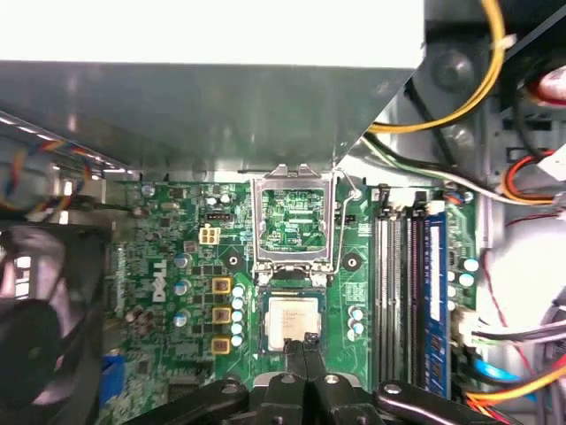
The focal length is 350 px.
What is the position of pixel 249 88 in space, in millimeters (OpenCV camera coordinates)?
(-10, -36, 99)

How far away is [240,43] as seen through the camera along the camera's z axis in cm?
8.4

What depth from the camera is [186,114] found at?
0.122 m

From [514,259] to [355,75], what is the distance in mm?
213

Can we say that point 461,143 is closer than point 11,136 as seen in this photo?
No

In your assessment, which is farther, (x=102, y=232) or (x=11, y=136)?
(x=102, y=232)

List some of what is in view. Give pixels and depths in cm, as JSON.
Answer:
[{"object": "cpu", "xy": [292, 317], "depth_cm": 21.4}, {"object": "motherboard", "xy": [177, 229], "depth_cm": 22.3}]

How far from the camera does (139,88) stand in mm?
101

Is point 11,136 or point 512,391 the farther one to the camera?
point 512,391

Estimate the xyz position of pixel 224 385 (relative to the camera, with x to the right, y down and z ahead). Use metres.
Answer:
(-0.018, 0.050, 0.103)

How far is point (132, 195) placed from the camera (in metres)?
0.224

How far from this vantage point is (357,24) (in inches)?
3.31

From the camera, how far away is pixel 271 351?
21.6cm

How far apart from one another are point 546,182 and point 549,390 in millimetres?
107

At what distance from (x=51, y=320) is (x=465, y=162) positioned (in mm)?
248

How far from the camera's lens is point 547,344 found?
177mm

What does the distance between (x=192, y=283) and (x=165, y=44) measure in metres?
0.164

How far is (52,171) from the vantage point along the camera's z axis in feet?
0.589
